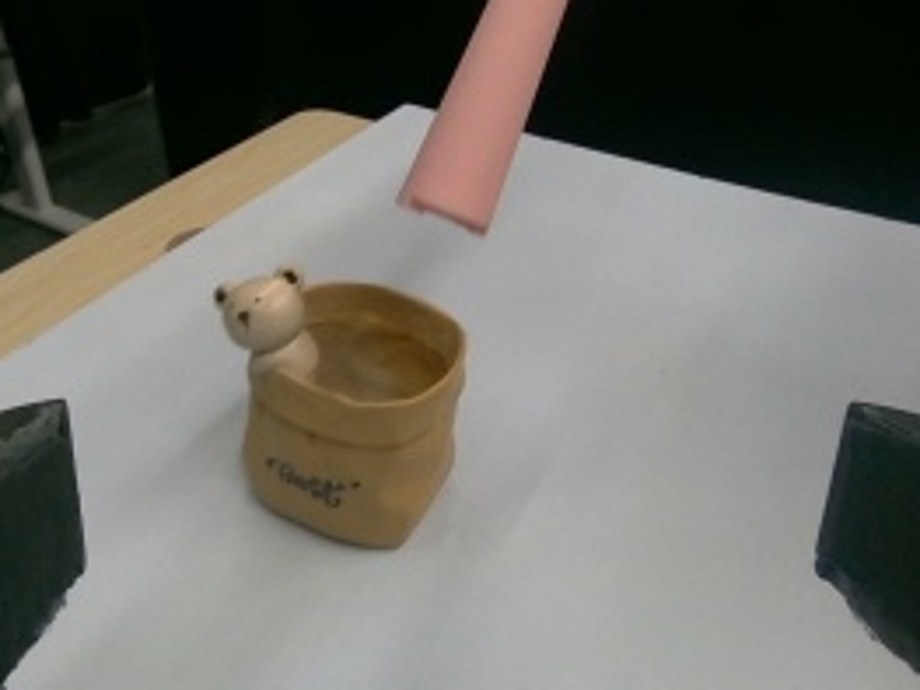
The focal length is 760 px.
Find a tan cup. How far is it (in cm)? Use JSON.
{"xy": [348, 446], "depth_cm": 25.9}
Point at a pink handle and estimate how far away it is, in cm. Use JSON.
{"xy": [456, 180], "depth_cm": 22.0}
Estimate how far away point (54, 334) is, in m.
0.398
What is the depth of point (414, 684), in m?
0.256
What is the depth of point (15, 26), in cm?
184.6
